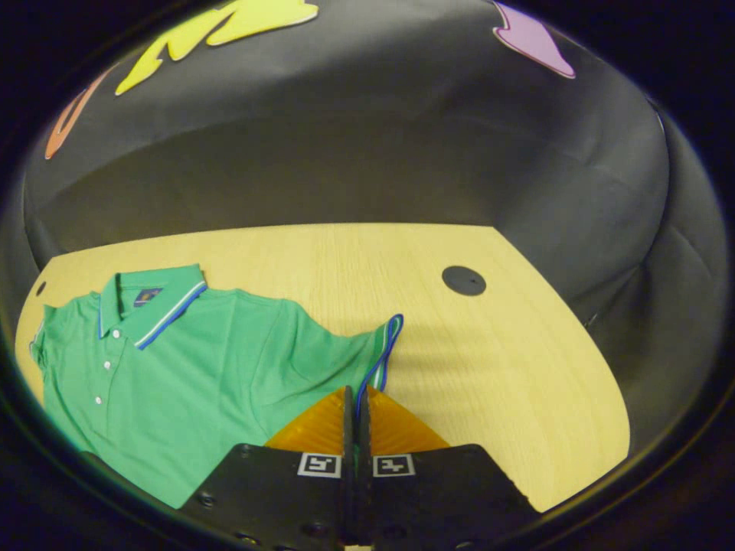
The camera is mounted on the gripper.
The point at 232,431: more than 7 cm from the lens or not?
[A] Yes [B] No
[A]
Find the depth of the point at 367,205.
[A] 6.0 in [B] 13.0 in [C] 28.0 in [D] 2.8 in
[B]
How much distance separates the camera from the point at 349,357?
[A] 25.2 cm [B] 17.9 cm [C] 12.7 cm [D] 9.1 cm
[B]
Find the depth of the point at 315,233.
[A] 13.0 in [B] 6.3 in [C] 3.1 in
[A]
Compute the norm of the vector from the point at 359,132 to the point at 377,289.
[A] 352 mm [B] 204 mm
[B]
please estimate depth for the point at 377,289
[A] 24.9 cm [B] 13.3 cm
[A]
